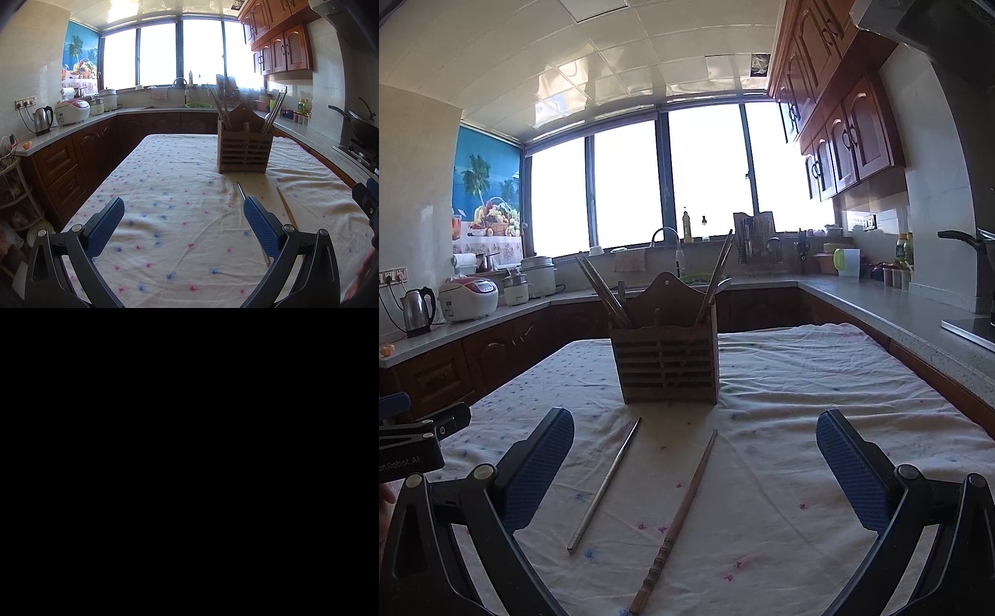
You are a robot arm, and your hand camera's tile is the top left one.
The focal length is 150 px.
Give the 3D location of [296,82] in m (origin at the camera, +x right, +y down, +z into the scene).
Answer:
(1.236, -0.789, 1.060)

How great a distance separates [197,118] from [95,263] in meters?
1.404

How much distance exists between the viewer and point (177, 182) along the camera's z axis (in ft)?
1.112

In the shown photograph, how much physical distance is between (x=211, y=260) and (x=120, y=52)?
8.630ft

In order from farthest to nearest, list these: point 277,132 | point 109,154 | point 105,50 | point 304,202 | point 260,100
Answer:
point 105,50, point 260,100, point 109,154, point 277,132, point 304,202

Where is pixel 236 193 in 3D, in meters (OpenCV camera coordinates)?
(0.118, 0.082, 0.299)

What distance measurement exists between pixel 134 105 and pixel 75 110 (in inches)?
42.86

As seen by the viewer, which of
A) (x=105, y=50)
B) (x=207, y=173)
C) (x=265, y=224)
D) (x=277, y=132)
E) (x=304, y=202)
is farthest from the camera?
(x=105, y=50)

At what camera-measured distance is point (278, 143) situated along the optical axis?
59.8cm

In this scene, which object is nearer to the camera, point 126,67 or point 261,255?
point 261,255

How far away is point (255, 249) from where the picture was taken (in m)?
0.165

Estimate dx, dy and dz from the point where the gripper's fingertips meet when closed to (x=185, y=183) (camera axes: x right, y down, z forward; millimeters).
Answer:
(8, 29, 208)

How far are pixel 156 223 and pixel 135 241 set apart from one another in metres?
0.050

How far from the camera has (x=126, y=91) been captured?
1882mm

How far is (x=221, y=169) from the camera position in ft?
1.244

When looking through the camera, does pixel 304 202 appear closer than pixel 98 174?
Yes

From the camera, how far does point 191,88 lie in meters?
1.775

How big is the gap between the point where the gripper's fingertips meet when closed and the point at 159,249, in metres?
0.117

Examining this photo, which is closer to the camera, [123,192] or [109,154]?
[123,192]

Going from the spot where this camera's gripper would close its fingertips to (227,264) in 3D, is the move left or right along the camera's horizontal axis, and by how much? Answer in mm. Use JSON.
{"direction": "right", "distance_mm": 61}

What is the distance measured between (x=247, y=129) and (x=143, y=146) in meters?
0.402

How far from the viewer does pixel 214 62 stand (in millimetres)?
1778

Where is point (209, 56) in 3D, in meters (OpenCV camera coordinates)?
(0.393, -1.434, 1.749)

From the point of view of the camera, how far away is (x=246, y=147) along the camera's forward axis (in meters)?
0.345

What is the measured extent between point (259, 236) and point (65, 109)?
1.361m

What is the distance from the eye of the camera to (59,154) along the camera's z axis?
2.305 ft

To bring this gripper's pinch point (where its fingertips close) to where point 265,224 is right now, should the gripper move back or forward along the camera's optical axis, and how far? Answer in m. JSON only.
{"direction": "back", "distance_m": 0.060}
